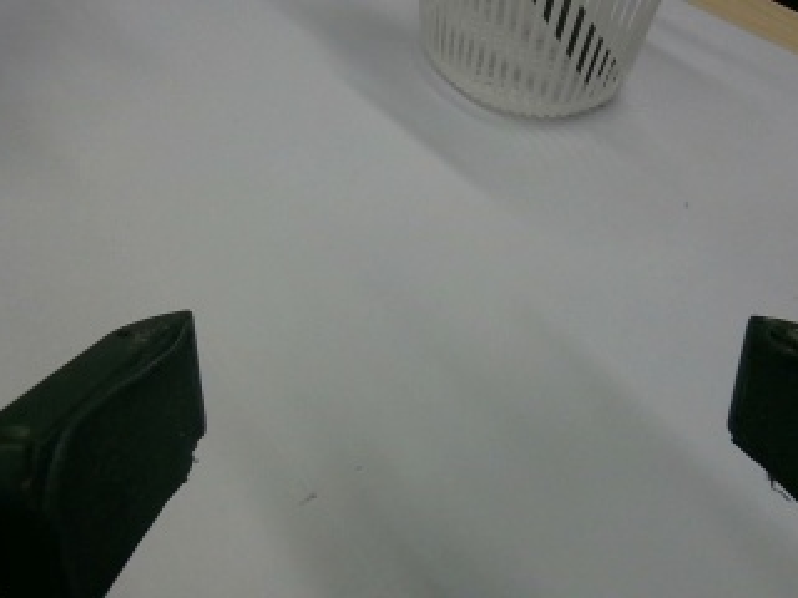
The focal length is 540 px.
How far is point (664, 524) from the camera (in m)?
0.182
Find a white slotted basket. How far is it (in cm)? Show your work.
Position in the image: (534, 56)
Edge pixels: (432, 58), (634, 58)
Size in pixels = 634 − 432 = 202 px
Physical size ≈ 10.7 cm
Distance = focal length × physical size ÷ size in pixels = 540 × 10.7 ÷ 202 = 28.6 cm
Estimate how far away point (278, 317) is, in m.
0.223
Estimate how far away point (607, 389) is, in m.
0.209
